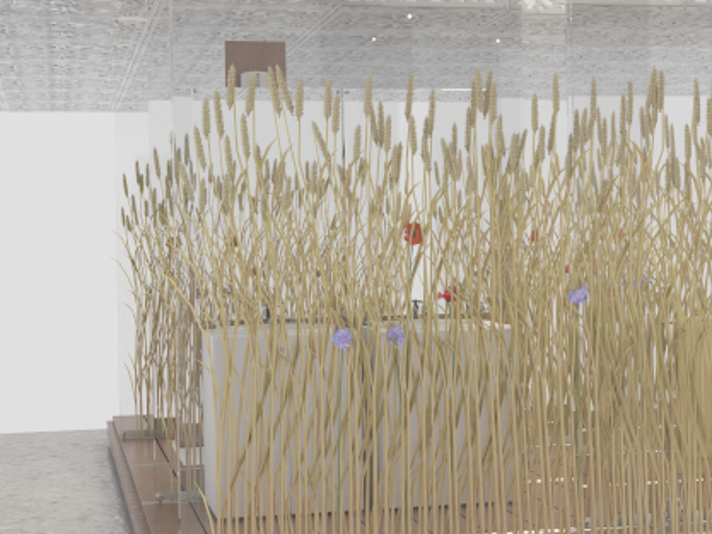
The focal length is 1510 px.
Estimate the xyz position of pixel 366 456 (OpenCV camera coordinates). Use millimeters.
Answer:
(33, 583, 4671)

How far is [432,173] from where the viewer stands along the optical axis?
470 cm

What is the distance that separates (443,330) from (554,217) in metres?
0.51

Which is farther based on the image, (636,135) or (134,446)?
(134,446)

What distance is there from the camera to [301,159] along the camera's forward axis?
4.62m

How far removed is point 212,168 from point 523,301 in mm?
1058

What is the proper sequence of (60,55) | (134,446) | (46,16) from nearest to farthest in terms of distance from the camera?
(134,446)
(46,16)
(60,55)

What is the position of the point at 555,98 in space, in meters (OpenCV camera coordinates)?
(0.63, -0.54, 4.78)

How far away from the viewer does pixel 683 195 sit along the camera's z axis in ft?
15.9

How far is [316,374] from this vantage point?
182 inches

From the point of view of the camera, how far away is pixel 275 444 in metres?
4.61

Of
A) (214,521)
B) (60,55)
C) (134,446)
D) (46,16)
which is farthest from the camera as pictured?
(60,55)

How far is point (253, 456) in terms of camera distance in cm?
460

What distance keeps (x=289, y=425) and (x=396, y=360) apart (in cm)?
39

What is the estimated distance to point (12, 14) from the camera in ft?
34.4

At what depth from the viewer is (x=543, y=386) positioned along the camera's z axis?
15.7 feet

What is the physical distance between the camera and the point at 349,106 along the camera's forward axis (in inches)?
183

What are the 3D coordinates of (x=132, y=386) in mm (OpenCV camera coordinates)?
(-1382, 740, 9488)

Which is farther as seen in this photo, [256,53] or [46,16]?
[46,16]

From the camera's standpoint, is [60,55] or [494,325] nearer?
[494,325]

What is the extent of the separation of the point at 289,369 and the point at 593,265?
1026 mm

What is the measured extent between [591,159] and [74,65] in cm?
936

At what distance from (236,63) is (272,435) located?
1.13m
